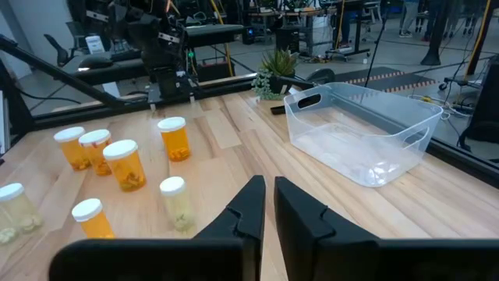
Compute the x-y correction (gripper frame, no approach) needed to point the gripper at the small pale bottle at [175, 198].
92 mm left, 103 mm down.
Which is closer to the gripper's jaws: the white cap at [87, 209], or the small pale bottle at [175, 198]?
The small pale bottle.
